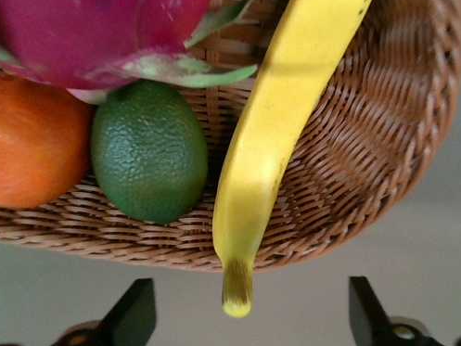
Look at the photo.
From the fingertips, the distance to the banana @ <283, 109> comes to 3.5 inches.
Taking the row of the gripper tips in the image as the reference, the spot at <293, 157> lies above it.
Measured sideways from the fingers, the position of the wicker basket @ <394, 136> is 3.0 inches right.
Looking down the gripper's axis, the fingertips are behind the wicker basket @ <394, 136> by 1.5 inches.
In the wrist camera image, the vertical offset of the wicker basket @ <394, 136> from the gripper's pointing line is 2.6 inches up.
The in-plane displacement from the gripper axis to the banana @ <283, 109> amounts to 0.6 inches right and 3.2 inches up.
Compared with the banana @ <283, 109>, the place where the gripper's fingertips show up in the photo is lower.
